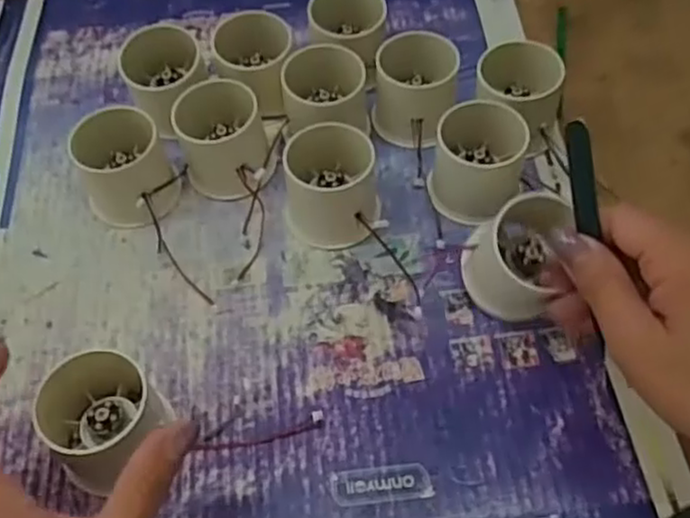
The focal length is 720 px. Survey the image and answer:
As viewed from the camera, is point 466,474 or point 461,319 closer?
point 466,474

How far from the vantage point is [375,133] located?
47.0cm

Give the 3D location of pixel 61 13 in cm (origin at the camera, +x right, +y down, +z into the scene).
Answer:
(-21.6, -18.7, 54.7)

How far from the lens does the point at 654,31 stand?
508mm

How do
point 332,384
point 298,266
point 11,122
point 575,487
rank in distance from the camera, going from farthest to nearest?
point 11,122 > point 298,266 > point 332,384 > point 575,487

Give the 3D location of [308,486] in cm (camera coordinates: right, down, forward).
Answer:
(-1.8, 10.8, 34.2)

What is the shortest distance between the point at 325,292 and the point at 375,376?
0.059 m

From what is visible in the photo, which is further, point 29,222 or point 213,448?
point 29,222

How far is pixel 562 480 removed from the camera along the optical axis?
0.338 metres

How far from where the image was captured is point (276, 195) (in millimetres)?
440

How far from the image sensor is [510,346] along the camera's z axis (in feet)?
1.247

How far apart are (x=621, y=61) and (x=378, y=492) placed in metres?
0.337

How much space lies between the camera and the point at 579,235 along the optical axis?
31.2 centimetres

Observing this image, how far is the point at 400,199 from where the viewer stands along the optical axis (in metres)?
0.440

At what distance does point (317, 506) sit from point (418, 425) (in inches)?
2.48

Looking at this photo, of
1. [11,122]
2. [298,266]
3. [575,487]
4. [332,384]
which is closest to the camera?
[575,487]

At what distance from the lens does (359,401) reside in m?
0.366

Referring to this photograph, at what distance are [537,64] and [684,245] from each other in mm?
195

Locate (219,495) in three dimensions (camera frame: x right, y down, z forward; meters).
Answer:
(-0.060, 0.113, 0.344)

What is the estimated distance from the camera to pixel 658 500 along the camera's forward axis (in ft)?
1.088

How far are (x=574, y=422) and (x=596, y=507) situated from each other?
41 mm

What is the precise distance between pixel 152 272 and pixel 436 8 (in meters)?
0.285

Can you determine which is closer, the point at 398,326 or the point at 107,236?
the point at 398,326
